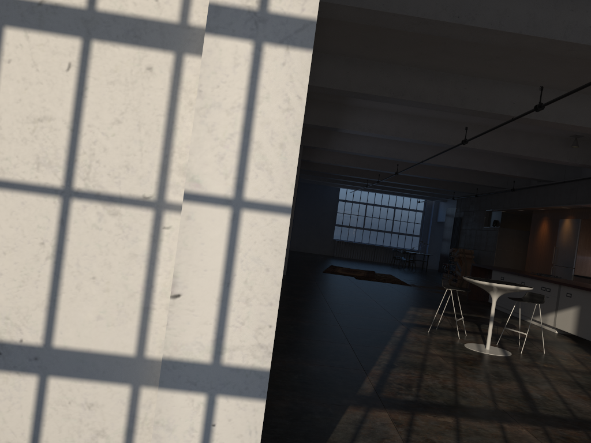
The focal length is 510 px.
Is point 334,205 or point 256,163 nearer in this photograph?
point 256,163

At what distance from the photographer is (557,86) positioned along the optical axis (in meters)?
7.76

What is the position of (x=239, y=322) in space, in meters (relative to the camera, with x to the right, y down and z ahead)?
(-0.29, 0.34, 1.92)

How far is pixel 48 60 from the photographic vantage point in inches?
78.1

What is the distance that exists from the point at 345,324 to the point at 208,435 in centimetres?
569

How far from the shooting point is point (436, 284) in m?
17.1

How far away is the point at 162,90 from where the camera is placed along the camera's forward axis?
79.3 inches

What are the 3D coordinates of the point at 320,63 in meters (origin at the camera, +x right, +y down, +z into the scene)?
(0.04, -2.54, 7.68)

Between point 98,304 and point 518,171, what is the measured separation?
44.5ft

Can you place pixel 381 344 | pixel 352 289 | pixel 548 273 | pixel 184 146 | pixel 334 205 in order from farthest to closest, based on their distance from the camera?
pixel 334 205 > pixel 548 273 > pixel 352 289 > pixel 381 344 > pixel 184 146

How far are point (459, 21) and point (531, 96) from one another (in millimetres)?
3608

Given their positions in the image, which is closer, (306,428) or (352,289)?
(306,428)

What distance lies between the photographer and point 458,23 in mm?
4878

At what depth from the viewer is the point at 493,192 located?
16880mm

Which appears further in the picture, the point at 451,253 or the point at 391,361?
the point at 451,253

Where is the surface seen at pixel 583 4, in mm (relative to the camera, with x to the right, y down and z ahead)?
(2583, -2216, 4956)

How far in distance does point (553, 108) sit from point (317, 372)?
19.0ft

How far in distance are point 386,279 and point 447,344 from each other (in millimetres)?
9236

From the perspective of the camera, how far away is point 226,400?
1.92m

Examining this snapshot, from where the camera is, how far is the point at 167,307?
79.9 inches

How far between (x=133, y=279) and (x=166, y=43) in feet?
3.08

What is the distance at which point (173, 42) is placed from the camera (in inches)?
79.3

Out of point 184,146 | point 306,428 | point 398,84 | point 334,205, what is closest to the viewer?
point 184,146
